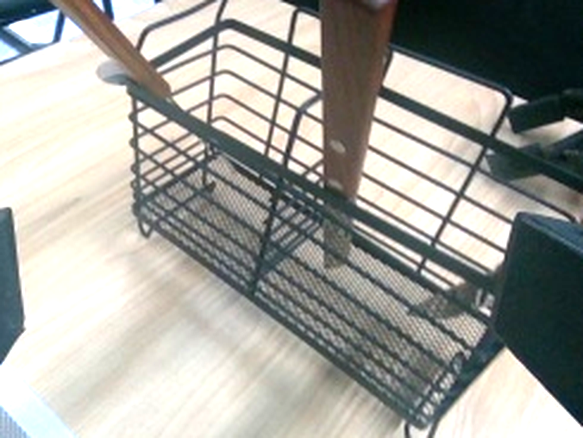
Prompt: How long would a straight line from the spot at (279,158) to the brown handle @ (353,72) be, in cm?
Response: ~28.3 cm

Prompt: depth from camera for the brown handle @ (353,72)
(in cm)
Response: ~13.6 cm

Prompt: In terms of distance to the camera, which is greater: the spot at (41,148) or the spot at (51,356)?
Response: the spot at (41,148)

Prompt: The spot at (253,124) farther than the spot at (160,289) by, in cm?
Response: ~13.2 cm

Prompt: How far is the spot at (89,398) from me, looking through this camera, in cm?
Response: ~25.2 cm

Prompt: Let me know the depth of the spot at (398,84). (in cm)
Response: ~53.7 cm

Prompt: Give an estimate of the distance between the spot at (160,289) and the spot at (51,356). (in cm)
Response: ~7.3 cm

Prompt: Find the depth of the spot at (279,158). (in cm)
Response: ~41.7 cm

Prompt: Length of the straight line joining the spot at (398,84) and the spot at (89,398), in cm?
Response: ~41.9 cm

